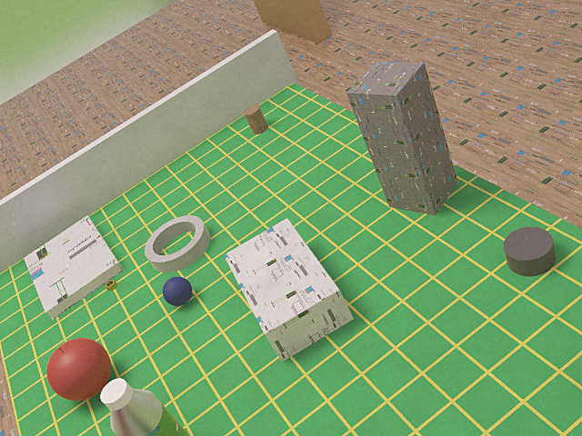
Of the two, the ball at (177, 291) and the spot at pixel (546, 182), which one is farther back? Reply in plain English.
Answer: It would be the spot at pixel (546, 182).
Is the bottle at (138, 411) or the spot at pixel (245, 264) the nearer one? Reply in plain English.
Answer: Closer: the bottle at (138, 411)
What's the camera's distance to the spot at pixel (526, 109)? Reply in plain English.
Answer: Looks like 2444 mm.
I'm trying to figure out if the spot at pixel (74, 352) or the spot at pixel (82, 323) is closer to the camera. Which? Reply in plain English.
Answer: That's the spot at pixel (74, 352).
